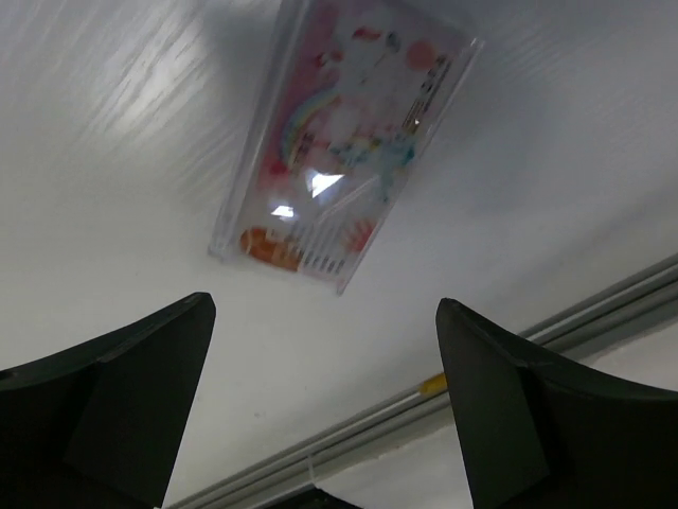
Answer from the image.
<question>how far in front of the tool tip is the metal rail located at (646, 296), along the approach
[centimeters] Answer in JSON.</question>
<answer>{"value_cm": 4}</answer>
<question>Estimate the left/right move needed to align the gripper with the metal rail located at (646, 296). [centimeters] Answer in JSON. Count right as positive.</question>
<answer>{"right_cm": 17}</answer>
